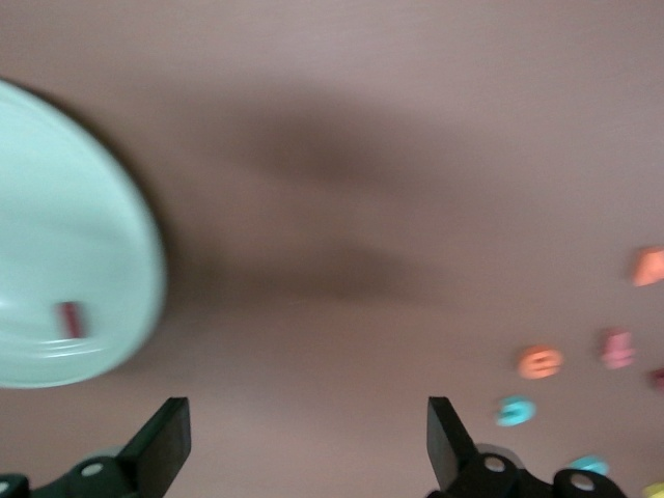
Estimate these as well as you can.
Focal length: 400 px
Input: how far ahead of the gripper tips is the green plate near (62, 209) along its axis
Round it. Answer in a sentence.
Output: Projected onto the approach axis, the distance from the fingertips to the green plate near (62, 209) comes to 0.08 m.
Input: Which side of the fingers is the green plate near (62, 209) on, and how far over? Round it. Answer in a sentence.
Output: The horizontal offset in the image from the tool tip to the green plate near (62, 209) is 0.15 m left.
